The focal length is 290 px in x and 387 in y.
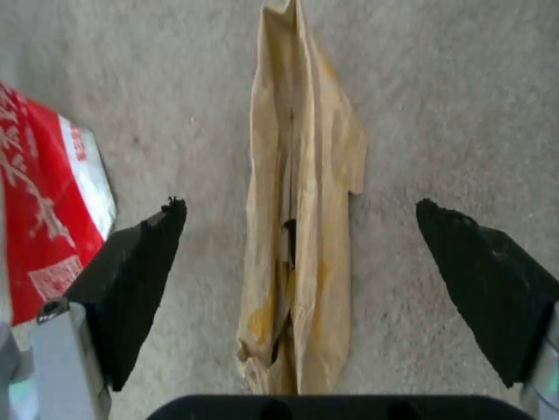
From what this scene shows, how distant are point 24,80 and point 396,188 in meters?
0.342

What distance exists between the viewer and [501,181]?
189 mm

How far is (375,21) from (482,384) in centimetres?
20.1

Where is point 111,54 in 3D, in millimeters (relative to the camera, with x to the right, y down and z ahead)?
(-151, -106, 253)

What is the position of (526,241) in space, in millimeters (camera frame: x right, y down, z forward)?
(160, 14, 184)

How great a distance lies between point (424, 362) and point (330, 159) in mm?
122

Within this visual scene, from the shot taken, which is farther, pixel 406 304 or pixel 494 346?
pixel 406 304

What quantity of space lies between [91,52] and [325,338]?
0.273m

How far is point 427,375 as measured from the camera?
7.53 inches

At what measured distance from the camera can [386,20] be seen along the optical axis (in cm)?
20.9

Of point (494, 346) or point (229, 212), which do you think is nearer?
point (494, 346)

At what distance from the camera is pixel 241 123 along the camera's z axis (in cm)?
22.6

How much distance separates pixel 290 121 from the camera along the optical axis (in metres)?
0.178

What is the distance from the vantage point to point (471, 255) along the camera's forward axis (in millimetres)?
90

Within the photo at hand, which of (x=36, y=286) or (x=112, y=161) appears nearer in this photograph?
(x=36, y=286)

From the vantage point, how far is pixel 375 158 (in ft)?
0.673

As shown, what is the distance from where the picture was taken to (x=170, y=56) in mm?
241

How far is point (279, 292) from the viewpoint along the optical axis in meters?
0.175

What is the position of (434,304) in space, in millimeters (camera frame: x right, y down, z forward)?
(105, 47, 193)

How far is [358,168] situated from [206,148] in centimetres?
12.0

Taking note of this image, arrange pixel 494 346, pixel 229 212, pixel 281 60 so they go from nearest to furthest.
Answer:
pixel 494 346 → pixel 281 60 → pixel 229 212

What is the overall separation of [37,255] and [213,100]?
0.161m

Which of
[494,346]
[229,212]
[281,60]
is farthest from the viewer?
[229,212]
